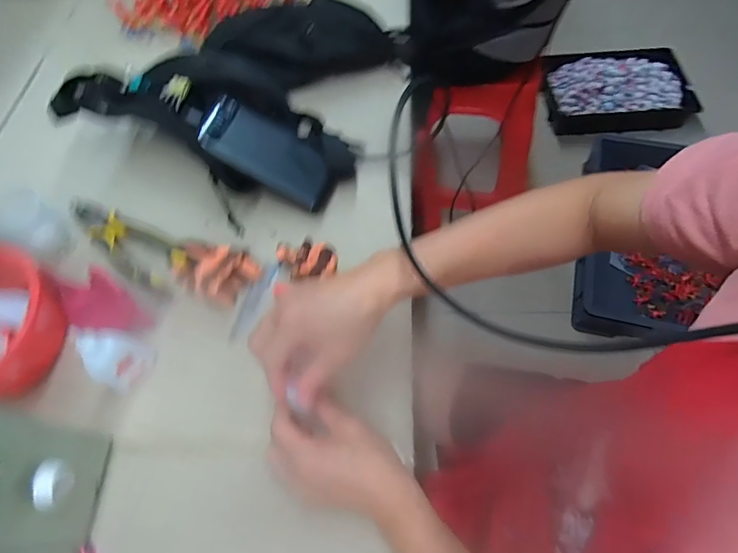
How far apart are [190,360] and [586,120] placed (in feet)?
4.61

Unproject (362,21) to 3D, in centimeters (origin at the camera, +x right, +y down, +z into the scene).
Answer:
(-0.9, -35.8, 62.5)

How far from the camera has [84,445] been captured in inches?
14.86

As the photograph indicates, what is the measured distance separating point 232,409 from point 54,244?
0.30 m

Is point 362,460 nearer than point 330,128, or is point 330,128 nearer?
point 362,460

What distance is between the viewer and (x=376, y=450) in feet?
1.13

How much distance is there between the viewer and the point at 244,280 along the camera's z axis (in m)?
0.46

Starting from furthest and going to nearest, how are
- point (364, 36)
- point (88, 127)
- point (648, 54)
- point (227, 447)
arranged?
point (648, 54) → point (364, 36) → point (88, 127) → point (227, 447)

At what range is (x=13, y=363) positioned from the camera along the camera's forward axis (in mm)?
416

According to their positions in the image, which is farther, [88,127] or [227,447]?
[88,127]

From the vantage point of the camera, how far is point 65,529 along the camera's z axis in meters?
0.34

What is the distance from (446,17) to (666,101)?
3.282 feet

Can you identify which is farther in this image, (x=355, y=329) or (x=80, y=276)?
(x=80, y=276)

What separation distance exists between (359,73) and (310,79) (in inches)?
2.68

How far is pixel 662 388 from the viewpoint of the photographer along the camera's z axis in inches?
8.54

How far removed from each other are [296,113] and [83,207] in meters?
0.28

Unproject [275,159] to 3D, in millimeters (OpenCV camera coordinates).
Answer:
(-104, -131, 497)

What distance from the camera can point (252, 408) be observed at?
0.42 m

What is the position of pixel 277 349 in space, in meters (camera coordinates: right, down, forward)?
(-0.068, 0.055, 0.332)

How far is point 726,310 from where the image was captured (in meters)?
0.24

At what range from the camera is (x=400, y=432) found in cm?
40.3

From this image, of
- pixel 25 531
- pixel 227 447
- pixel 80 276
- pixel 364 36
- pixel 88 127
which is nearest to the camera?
pixel 25 531

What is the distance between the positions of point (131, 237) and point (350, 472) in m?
0.36
